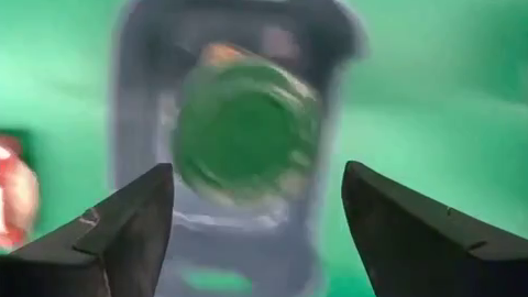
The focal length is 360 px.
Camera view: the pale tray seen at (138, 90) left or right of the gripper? left
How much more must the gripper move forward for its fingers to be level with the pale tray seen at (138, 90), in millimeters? 69
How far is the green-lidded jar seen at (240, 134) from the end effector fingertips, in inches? 0.7
